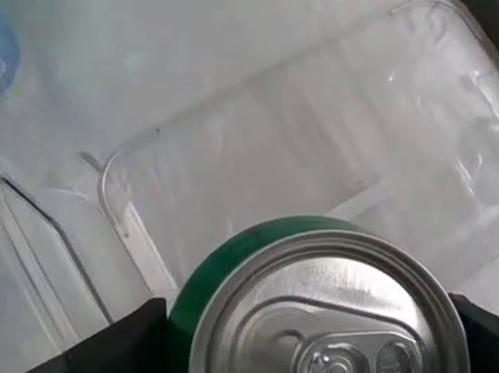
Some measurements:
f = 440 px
Do you know how far the fingertips are from the green soda can near column 319, row 360 (millimeters)? -> 33 mm
